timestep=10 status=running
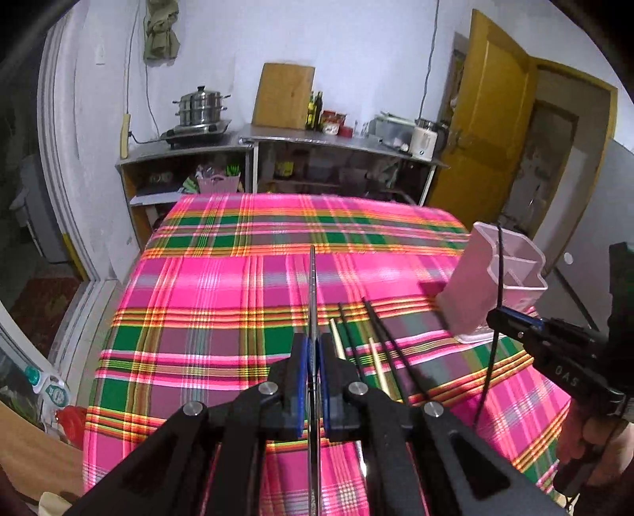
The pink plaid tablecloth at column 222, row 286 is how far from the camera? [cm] 31.7
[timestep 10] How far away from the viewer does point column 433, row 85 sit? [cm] 119.7
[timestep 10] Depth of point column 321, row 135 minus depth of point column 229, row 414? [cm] 116.4
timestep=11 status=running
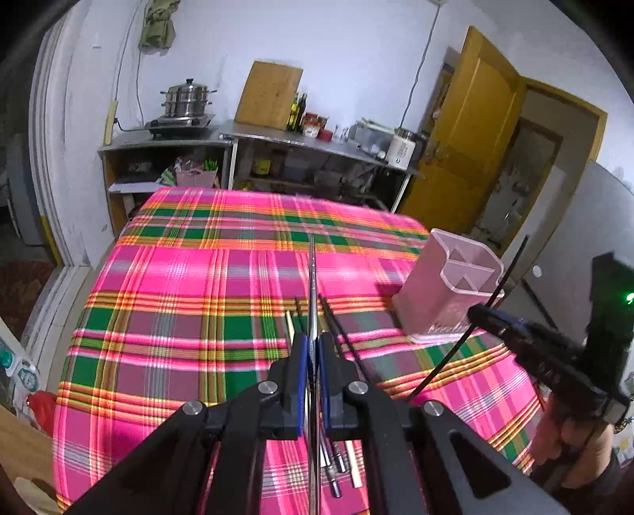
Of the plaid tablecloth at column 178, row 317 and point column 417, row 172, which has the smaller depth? plaid tablecloth at column 178, row 317
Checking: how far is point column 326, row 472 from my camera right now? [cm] 18.2
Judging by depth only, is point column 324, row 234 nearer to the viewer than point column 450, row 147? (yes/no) Yes.
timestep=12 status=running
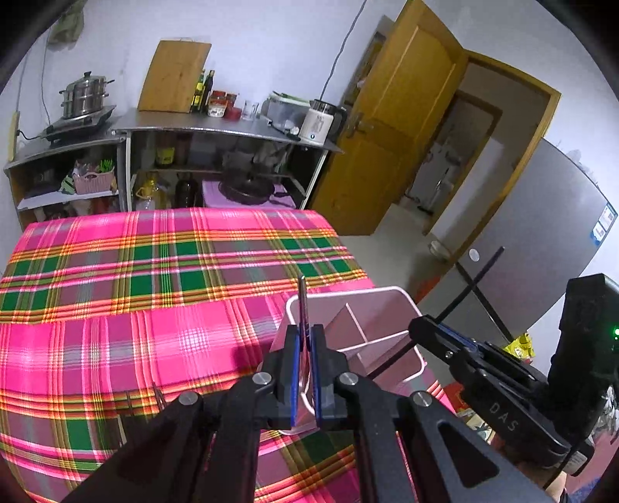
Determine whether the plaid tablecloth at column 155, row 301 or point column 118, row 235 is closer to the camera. plaid tablecloth at column 155, row 301
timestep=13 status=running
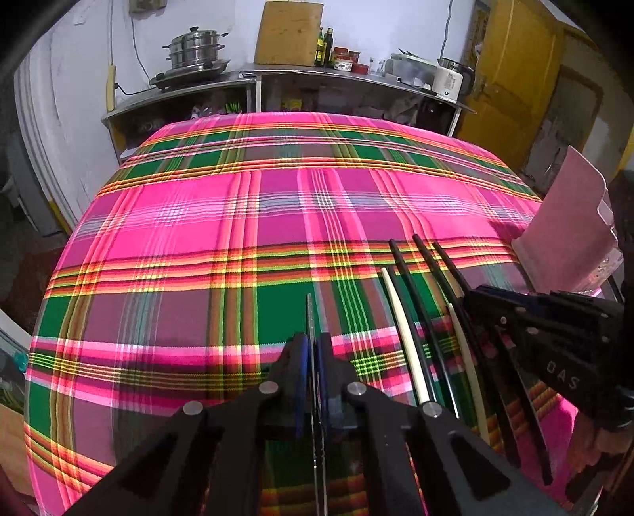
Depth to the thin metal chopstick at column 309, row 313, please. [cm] 13.7
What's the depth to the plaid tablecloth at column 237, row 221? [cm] 17.6
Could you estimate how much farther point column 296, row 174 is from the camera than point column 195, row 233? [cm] 5.8
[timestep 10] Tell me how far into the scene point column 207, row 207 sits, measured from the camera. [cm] 48.2
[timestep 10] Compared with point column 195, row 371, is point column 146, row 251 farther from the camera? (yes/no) Yes.
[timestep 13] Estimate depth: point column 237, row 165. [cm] 22.9
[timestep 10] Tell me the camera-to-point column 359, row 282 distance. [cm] 36.0
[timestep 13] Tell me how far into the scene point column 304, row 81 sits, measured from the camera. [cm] 100.3
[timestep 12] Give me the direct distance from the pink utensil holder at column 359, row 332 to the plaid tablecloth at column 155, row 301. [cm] 26.7
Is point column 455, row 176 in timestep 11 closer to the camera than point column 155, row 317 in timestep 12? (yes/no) No.
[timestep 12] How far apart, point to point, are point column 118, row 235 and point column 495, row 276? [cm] 127.0
